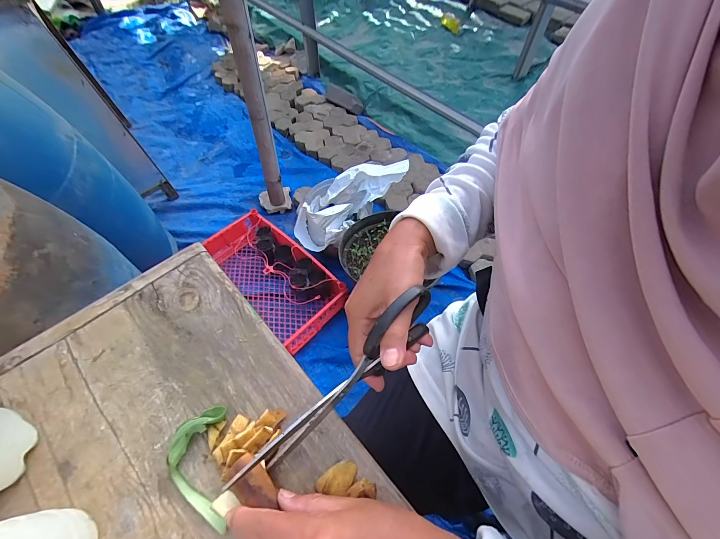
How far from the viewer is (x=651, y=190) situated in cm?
15.7

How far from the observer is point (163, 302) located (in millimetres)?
327

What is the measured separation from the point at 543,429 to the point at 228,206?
144.6 cm

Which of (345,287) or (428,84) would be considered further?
(428,84)

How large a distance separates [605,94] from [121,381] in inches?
16.35

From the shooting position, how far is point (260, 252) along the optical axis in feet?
3.733

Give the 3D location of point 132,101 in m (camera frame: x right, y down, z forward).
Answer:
(-1.352, -1.000, 1.915)

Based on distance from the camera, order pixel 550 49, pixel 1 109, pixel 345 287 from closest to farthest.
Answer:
pixel 1 109
pixel 345 287
pixel 550 49

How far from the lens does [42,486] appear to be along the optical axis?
24.9cm

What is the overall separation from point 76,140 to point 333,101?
1358mm

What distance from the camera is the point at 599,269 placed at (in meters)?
0.183

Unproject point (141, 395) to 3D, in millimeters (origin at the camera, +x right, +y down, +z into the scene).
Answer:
(-192, 111, 283)

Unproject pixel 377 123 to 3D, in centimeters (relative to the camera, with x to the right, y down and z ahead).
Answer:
(9.2, -77.4, 171.2)

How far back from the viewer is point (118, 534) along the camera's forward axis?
23.5 cm

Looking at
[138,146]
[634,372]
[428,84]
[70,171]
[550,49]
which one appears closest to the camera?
[634,372]

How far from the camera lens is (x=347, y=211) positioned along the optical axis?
3.818ft

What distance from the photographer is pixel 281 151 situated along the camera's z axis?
1.653 meters

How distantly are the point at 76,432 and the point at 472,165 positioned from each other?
431mm

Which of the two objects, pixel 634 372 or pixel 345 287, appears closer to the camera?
pixel 634 372

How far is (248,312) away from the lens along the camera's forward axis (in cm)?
32.0

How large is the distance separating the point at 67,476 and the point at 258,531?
7.03 inches

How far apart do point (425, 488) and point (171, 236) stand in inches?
50.86

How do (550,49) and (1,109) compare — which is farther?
(550,49)
